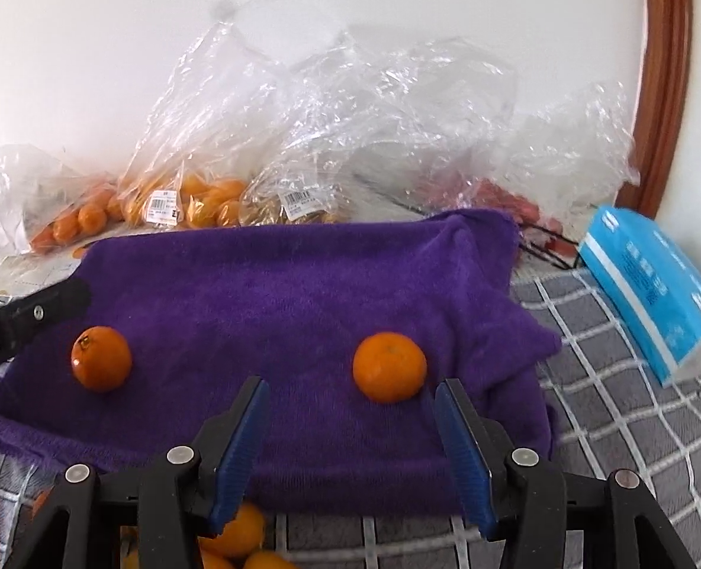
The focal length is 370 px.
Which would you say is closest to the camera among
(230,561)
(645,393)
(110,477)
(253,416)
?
(110,477)

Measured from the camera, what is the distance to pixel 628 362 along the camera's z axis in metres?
0.198

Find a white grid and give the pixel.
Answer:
(683,513)

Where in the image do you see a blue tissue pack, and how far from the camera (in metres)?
[654,293], 0.200 metres

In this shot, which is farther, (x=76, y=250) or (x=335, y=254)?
(x=76, y=250)

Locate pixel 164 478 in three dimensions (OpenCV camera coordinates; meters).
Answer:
(-0.039, 0.040, 0.061)

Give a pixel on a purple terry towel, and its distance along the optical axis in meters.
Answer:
[287,293], 0.276 meters

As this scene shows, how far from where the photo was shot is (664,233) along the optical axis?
242mm

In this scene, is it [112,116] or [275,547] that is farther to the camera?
[112,116]

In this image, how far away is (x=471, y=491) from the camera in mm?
71

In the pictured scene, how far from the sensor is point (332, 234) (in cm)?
29.7

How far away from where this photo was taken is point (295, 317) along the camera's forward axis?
0.836 ft

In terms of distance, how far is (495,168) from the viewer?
362 mm

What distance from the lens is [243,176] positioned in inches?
14.86

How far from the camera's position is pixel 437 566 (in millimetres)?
126

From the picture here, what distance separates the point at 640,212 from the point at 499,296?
0.434 m

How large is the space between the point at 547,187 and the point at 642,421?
28.3 cm

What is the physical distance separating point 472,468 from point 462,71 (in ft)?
0.825

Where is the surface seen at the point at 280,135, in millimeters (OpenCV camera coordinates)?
(-72, -154, 351)

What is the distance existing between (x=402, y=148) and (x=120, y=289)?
270 millimetres
